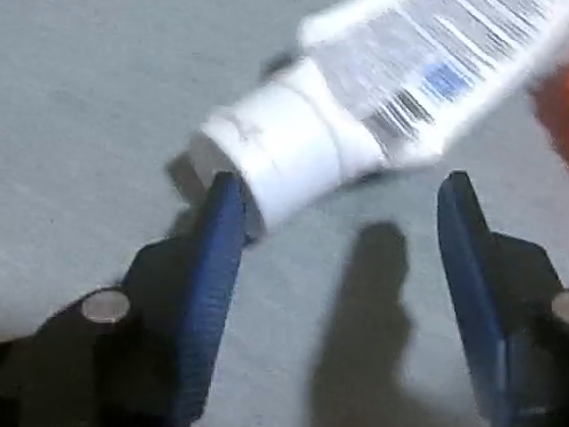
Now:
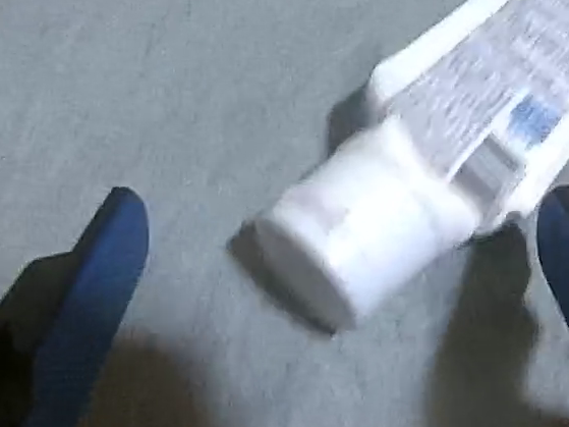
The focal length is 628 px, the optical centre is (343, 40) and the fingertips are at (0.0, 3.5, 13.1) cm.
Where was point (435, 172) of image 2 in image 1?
[347, 110]
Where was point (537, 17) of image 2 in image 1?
out of view
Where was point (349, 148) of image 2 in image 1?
[270, 82]
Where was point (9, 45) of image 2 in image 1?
out of view
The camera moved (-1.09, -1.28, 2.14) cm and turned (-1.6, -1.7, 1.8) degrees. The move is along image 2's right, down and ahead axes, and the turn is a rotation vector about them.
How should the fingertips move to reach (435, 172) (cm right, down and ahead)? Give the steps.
Same point in image 1: (347, 110)
Lens distortion: small
Without the rotation = (347, 110) rotated by (1.6, 1.7, -1.8) degrees = (368, 92)
Shift in y = 92 − 172 = -80 px
Pixels from centre = 92 − 40 = 52 px
Depth = (focal length × move down − pixels from centre × move ahead) / shift = (628 × (-1.28) − 52 × 2.14) / (-80) = (-803.84 − 111.28) / (-80) = -915.12 / (-80) = 11.4 cm
Right of the camera = (x − centre x) × depth / focal length = (435 − 343) × 11.4 / 628 = 1.7 cm
Down from the camera = (y − centre y) × depth / focal length = (172 − 40) × 11.4 / 628 = 2.4 cm
From the fingertips = (right, down, depth) − fingertips = (1.7, 2.4, 11.4) − (0.0, 3.5, 13.1) = (1.7, -1.1, -1.7) cm
Is that point where the fingertips would close? maybe
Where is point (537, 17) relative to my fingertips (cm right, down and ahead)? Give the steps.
Same point in image 1: out of view, so can't triangulate
Estimated depth ≈ 16.4 cm
Right of the camera = (x − centre x) × depth / focal length = (537 − 343) × 16.4 / 628 = 5.1 cm
Down from the camera = (y − centre y) × depth / focal length = (17 − 40) × 16.4 / 628 = -0.6 cm
From the fingertips = (right, down, depth) − fingertips = (5.1, -0.6, 16.4) − (0.0, 3.5, 13.1) = (5.1, -4.1, 3.3) cm
Is that point where the fingertips would close? no
